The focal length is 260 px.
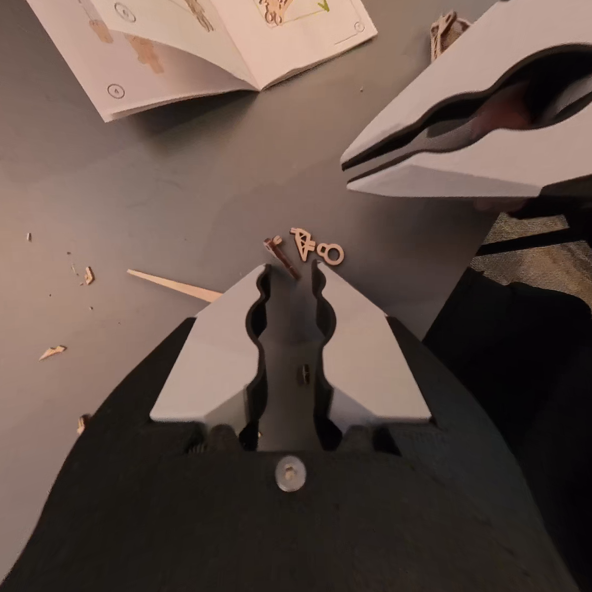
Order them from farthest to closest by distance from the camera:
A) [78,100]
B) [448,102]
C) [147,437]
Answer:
[78,100] > [448,102] > [147,437]

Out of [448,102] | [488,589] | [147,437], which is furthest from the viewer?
[448,102]

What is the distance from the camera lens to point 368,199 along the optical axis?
169mm

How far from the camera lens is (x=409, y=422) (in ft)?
0.206

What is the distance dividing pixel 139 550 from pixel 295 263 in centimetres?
13.4

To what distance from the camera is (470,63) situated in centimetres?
8.4

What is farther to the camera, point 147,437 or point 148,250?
point 148,250

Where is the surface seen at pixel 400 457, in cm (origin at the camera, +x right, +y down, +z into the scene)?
(2.0, 3.2, 5.2)

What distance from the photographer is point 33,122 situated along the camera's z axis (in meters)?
0.129

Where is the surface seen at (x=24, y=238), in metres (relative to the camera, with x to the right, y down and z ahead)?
(-0.138, -0.029, 0.129)

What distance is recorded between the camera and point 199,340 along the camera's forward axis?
0.084 meters

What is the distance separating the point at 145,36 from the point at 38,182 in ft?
0.304

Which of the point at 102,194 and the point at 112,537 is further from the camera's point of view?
the point at 102,194

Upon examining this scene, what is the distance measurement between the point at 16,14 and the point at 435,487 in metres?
0.255

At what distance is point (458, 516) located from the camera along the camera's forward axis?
0.045 metres

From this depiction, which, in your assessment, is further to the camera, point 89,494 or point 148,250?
point 148,250

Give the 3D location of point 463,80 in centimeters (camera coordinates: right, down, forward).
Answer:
(5.5, -7.1, 8.5)

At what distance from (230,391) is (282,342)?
0.090 m

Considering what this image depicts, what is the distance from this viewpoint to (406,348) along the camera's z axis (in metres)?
0.082

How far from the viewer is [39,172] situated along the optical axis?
13.0 cm

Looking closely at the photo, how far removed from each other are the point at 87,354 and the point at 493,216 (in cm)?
27.1

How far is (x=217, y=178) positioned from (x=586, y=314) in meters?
0.340

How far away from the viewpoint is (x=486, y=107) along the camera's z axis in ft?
0.380
